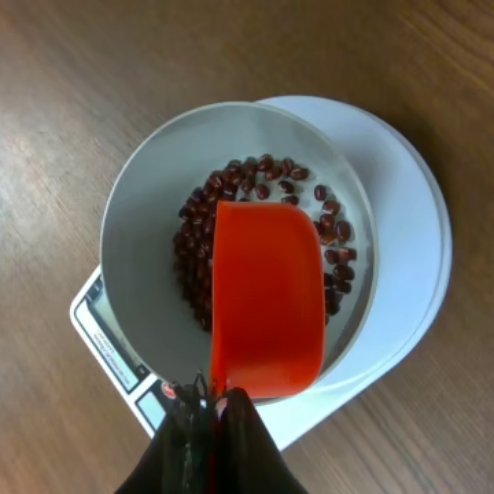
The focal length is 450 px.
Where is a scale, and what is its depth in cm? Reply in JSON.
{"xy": [408, 205], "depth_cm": 19.1}
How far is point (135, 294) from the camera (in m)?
0.213
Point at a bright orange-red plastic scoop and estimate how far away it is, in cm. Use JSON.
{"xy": [268, 275], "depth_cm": 11.7}
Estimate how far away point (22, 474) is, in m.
0.349
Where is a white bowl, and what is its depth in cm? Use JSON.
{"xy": [221, 132], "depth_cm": 19.6}
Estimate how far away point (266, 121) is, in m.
0.181
